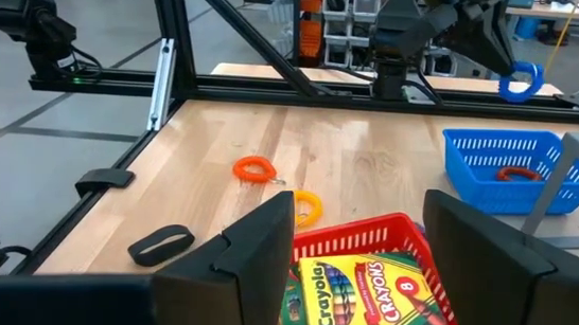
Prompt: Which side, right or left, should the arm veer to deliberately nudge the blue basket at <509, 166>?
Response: Right

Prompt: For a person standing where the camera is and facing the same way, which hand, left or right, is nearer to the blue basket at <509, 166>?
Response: Right

